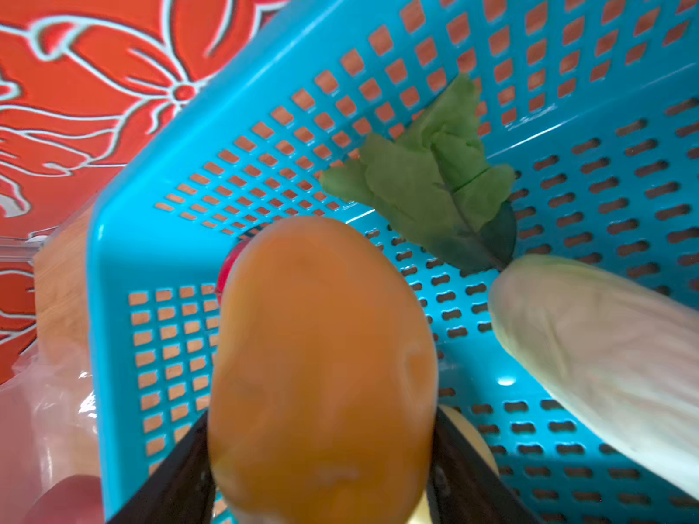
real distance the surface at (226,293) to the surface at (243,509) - 48 millimeters
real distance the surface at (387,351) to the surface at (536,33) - 109 millimeters
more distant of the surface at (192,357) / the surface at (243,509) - the surface at (192,357)
